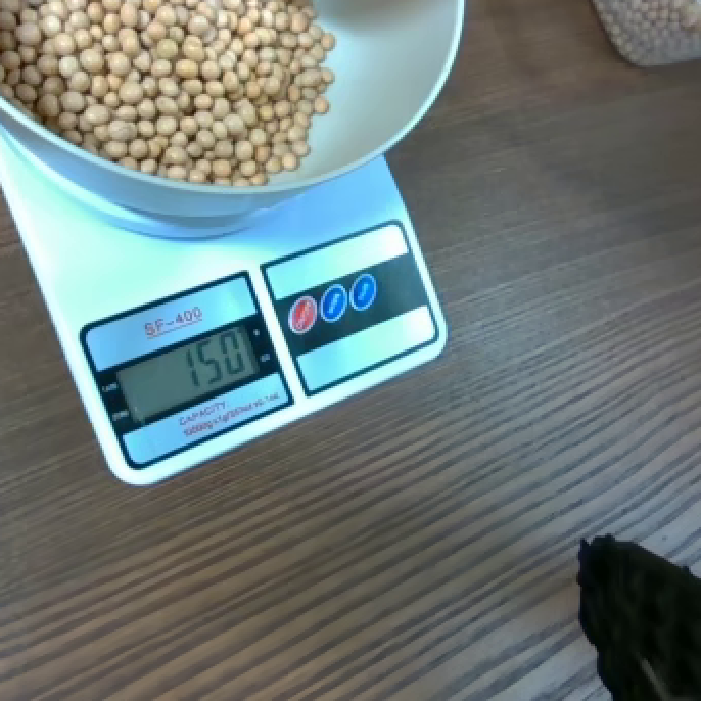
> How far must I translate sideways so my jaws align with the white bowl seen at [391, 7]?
right: 3.7 centimeters
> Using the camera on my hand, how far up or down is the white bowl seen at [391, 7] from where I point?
up: 7.4 centimeters
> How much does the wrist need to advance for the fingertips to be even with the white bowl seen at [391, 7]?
19.7 centimeters
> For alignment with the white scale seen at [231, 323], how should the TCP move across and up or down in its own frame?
left: 2.2 centimeters / down: 3.7 centimeters
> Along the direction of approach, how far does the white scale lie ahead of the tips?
16.1 centimeters
